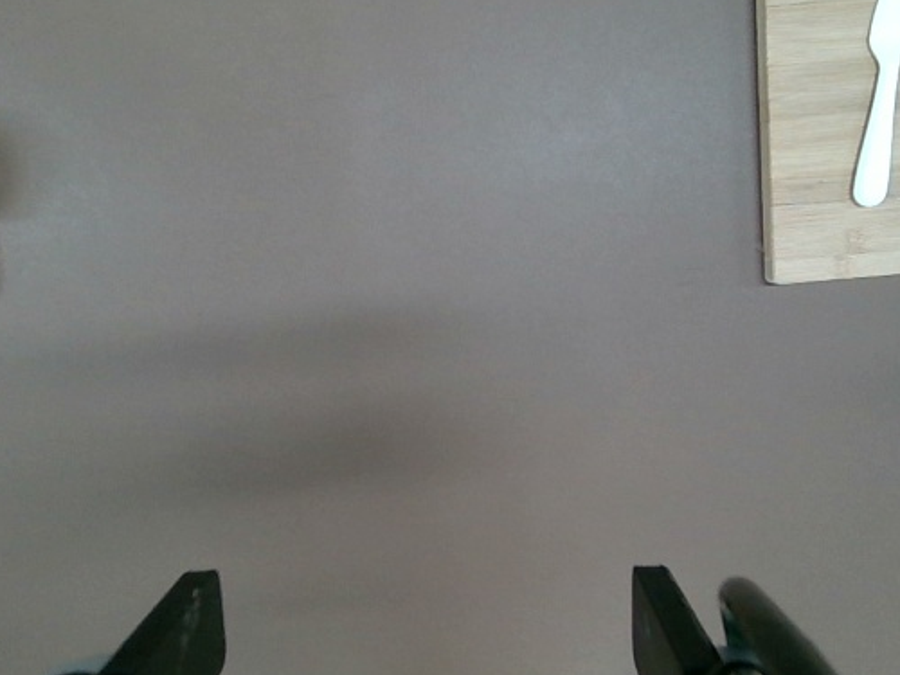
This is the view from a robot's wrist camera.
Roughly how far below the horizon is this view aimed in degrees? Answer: 80
